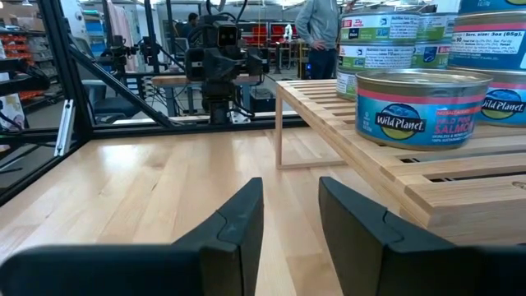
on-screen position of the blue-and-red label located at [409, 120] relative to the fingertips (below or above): Above
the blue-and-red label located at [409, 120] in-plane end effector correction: Right 0.08 m and up 0.01 m
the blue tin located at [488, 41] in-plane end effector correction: Right 0.18 m and up 0.06 m
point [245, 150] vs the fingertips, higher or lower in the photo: Higher
